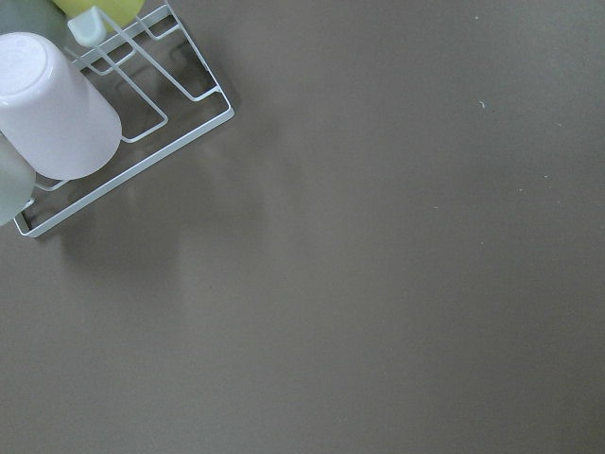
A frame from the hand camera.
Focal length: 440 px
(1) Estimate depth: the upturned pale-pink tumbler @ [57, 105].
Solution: It's 27.9 centimeters away.
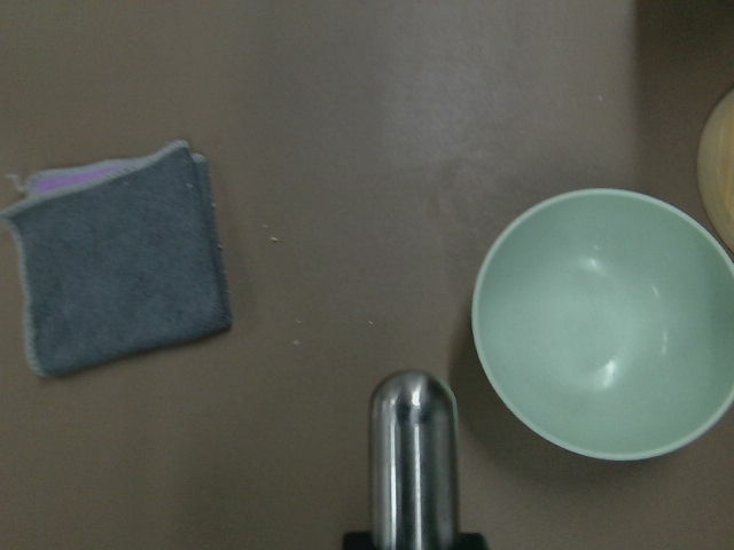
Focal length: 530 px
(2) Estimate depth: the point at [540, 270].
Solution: It's 30.6 centimeters away.
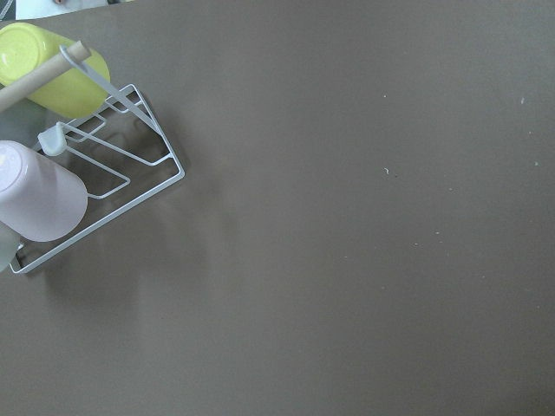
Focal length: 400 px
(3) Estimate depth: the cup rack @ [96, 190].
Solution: It's 47.8 centimeters away.
